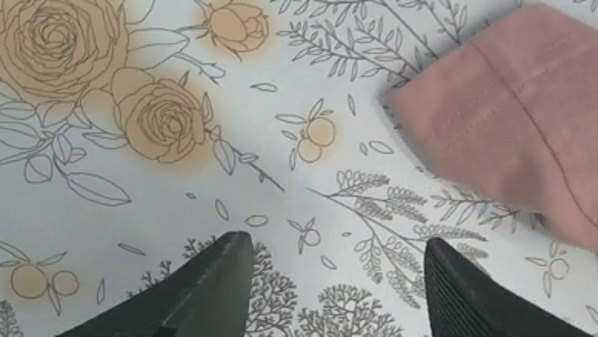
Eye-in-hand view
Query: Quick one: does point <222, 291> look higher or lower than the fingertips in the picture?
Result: Lower
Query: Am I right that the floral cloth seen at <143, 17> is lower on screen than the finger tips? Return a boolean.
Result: False
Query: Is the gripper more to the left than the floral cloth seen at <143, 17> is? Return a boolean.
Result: False
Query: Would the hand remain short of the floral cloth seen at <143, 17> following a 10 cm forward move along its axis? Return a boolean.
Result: False
